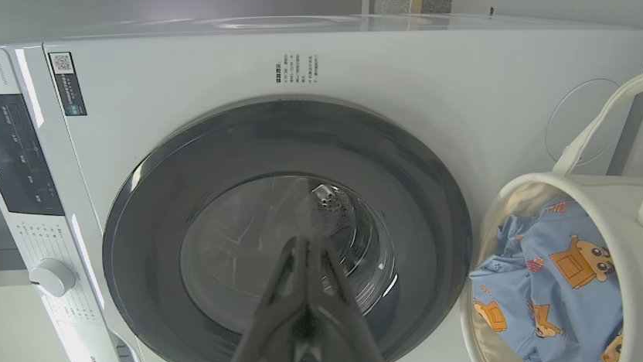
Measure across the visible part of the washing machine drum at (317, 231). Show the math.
Physical size ≈ 44.9 cm
Edges: (104, 257), (467, 214)
Size in the image = √((467 − 104)² + (257 − 214)²) = 366 px
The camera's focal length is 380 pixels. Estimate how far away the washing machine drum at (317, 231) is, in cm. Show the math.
Depth = focal length × physical size / size in the image = 380 × 44.9 / 366 = 46.6 cm
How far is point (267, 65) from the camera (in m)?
0.41
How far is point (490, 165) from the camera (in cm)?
48.8
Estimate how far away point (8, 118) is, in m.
0.41
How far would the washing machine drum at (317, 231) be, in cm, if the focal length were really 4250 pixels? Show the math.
Depth = focal length × physical size / size in the image = 4250 × 44.9 / 366 = 521.4 cm
